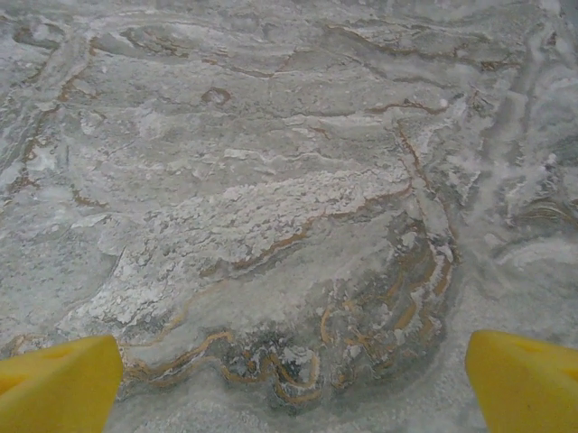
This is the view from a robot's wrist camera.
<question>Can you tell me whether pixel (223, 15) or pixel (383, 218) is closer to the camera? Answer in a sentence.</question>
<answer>Pixel (383, 218) is the nearer one.</answer>
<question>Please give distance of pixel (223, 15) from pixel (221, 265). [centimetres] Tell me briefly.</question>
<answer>Straight line: 15.0 cm.</answer>
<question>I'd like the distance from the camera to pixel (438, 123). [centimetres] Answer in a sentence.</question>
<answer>It's about 18.8 cm away.</answer>
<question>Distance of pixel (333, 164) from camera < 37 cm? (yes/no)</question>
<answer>yes</answer>
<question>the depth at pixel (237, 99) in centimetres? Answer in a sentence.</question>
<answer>I'd estimate 18.3 cm.</answer>
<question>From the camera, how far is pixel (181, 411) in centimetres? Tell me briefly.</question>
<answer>Somewhere near 12.9 cm.</answer>
